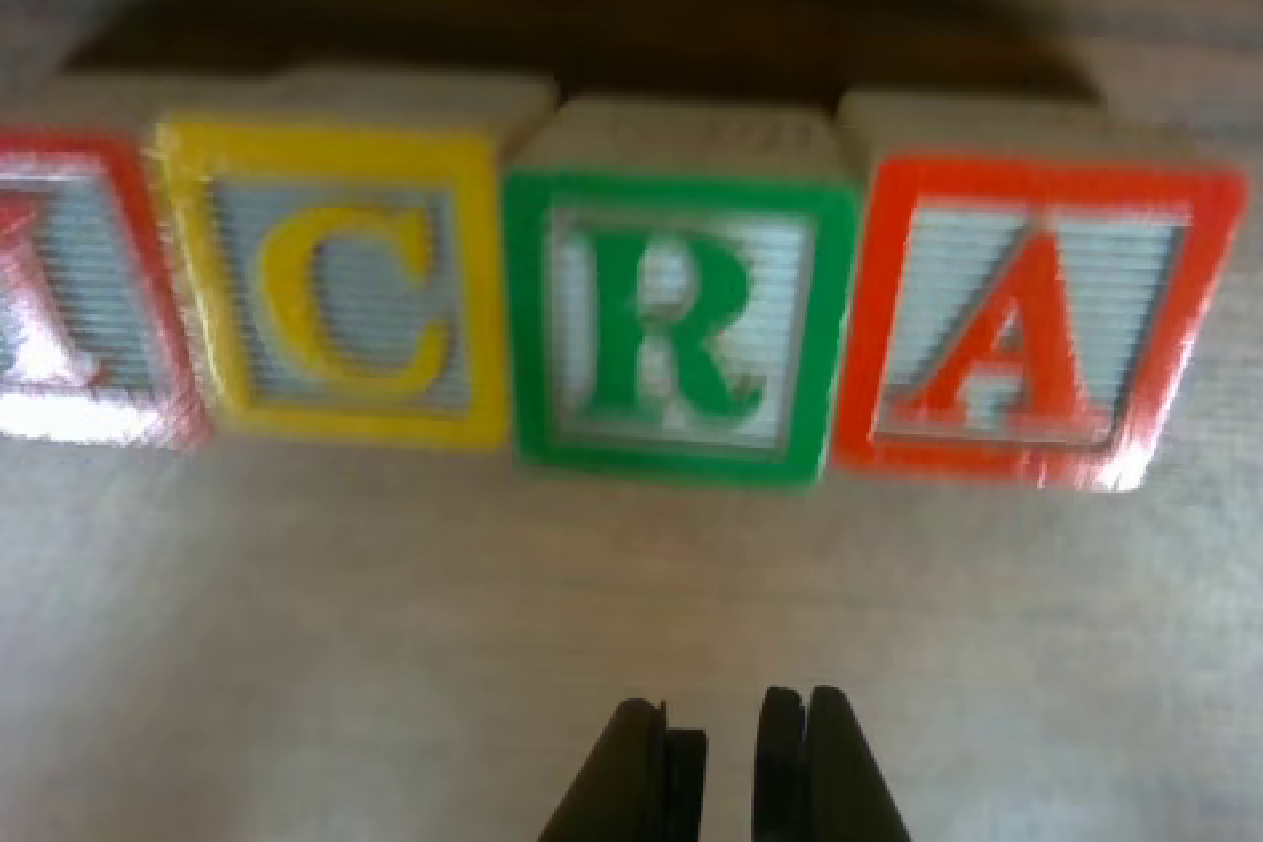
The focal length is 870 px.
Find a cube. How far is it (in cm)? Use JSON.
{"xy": [329, 179], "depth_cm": 6.9}
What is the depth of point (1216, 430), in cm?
11.1
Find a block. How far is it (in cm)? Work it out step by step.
Position in the image: (1051, 217)
Edge pixels: (858, 279), (1206, 309)
Size in the image = √((1206 − 858)² + (309 − 279)²) = 349 px
Real size ≈ 2.8 cm
Distance from the camera = focal length × real size ÷ size in the image = 870 × 2.8 ÷ 349 = 7.0 cm
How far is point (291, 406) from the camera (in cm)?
8.0
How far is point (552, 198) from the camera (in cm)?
6.8
